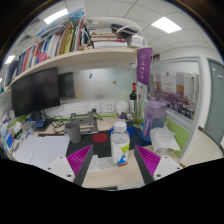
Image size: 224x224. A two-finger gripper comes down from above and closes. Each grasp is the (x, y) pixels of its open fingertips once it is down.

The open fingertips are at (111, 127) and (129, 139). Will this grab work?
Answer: Yes

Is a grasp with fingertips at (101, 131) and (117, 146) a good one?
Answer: No

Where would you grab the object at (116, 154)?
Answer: [[110, 128], [131, 138]]

